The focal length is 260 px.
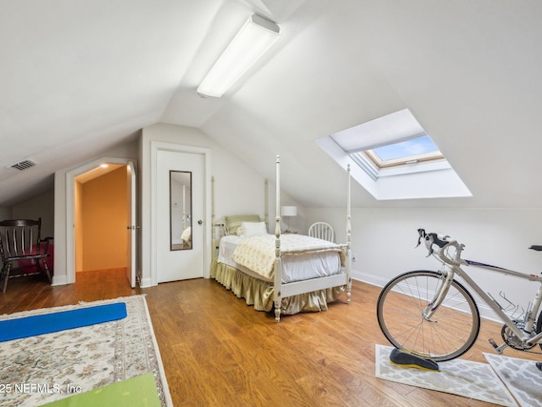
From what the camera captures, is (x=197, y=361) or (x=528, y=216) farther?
(x=528, y=216)

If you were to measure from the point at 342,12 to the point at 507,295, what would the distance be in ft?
9.93

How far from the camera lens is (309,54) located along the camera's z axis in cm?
217

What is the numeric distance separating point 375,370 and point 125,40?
275 centimetres

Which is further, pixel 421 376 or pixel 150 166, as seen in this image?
pixel 150 166

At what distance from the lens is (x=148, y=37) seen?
5.68 feet

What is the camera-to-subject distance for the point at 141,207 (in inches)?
163

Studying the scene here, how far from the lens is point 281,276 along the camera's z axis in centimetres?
282

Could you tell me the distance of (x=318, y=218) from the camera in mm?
4983

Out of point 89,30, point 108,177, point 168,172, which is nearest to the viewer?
point 89,30

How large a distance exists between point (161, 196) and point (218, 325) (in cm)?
239

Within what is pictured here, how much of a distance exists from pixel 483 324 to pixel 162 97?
13.7ft

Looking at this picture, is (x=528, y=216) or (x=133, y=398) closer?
(x=133, y=398)

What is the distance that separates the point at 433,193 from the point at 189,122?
11.8 ft

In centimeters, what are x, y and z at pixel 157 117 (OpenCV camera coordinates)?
(-160, -122, 381)

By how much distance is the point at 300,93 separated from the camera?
267 cm

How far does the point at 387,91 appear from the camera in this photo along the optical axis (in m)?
2.18

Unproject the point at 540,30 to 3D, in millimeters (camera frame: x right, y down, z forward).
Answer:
(1455, -929, 1365)

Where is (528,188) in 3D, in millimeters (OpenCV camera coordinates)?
(2279, -135, 2245)

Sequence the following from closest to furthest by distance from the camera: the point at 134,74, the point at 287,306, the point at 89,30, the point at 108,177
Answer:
the point at 89,30 → the point at 134,74 → the point at 287,306 → the point at 108,177

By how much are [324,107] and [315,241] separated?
170cm

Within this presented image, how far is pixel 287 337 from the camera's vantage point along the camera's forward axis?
239 centimetres

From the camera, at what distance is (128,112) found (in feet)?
9.87
